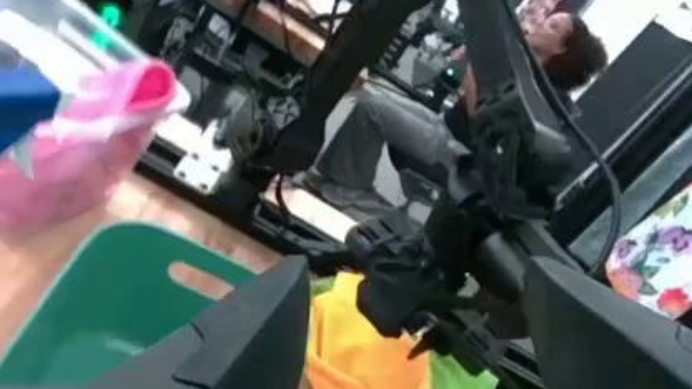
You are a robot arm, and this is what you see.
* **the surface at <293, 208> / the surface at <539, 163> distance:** 45.4 cm
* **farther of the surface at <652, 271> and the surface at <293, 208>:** The surface at <652, 271>
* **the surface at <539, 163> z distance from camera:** 39.6 cm
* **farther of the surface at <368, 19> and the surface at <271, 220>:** The surface at <271, 220>
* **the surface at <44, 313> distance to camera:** 33.7 cm
